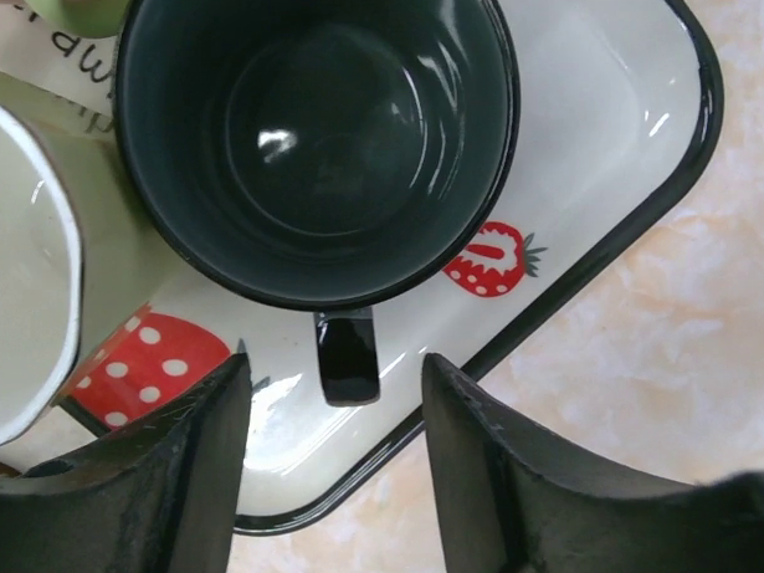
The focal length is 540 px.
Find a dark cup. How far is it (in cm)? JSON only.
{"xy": [314, 141], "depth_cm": 18.3}
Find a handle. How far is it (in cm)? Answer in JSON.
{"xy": [345, 354], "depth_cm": 14.0}
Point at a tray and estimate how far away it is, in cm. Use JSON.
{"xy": [619, 229], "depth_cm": 21.1}
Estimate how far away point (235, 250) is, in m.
0.134
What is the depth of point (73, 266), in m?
0.099
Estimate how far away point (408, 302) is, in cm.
22.0
